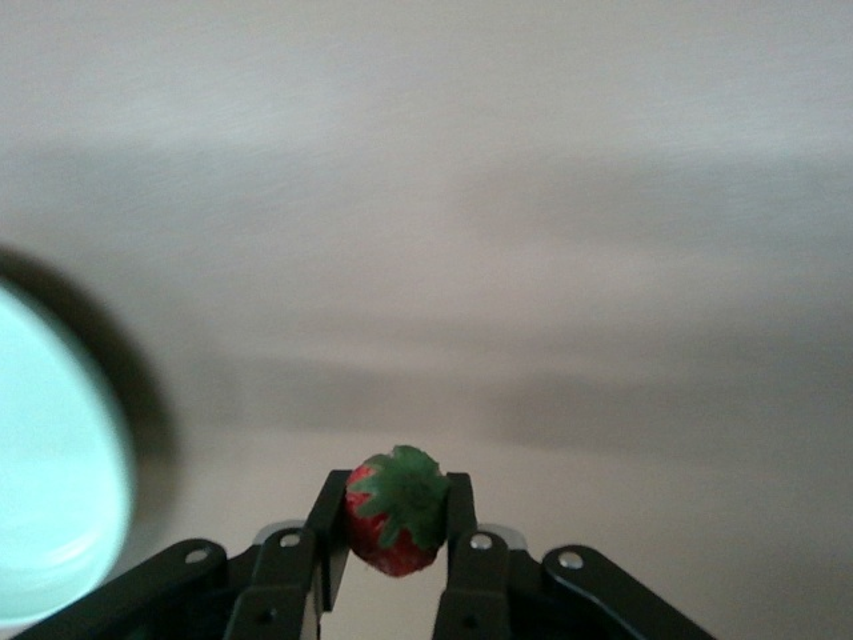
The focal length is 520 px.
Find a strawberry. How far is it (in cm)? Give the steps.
Location: (396, 527)
Edges: (389, 575), (402, 446)
Apparent size = √((402 − 389)² + (575 − 446)²) = 130 px
True size ≈ 3.3 cm
Depth = focal length × true size / apparent size = 520 × 3.3 / 130 = 13.2 cm
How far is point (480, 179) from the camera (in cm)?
19.9
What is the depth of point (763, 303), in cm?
20.0
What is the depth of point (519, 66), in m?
0.186
